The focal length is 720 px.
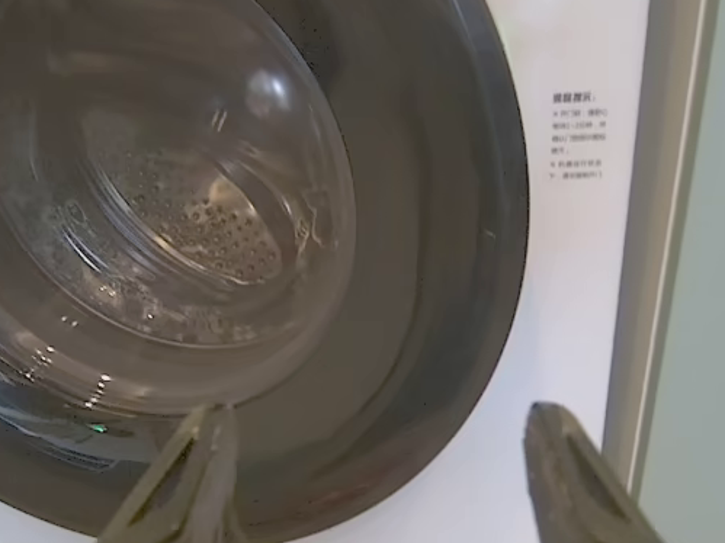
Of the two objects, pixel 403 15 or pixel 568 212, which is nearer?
pixel 403 15

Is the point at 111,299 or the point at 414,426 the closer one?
the point at 414,426

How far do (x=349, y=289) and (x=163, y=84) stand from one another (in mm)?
164

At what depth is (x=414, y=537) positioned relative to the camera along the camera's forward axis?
0.538m

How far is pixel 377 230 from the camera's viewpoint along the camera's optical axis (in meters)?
0.416

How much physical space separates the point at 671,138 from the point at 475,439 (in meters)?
0.230

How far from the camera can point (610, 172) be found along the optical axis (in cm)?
41.0

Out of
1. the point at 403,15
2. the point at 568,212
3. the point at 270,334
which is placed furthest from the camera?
the point at 270,334

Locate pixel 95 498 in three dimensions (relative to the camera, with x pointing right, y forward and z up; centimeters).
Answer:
(-19.1, 50.9, -16.3)

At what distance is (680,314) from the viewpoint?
45.4 cm

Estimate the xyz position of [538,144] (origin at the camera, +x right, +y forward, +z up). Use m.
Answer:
(0.098, 0.404, 0.071)

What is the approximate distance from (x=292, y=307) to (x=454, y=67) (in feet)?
0.619

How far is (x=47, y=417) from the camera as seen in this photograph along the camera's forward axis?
0.509 meters

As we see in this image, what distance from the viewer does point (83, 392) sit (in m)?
0.511

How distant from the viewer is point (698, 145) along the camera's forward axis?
1.348 feet

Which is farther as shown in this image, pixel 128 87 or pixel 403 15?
pixel 128 87

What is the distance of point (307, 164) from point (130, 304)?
170 mm

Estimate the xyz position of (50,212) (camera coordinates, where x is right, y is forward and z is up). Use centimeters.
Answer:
(-20.8, 48.1, 3.9)

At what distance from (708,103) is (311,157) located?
0.226 meters

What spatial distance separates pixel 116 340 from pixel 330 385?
6.45 inches

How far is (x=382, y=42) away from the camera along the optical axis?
0.369 metres

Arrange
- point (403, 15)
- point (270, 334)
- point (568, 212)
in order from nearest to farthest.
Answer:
1. point (403, 15)
2. point (568, 212)
3. point (270, 334)

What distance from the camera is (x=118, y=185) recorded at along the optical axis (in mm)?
468
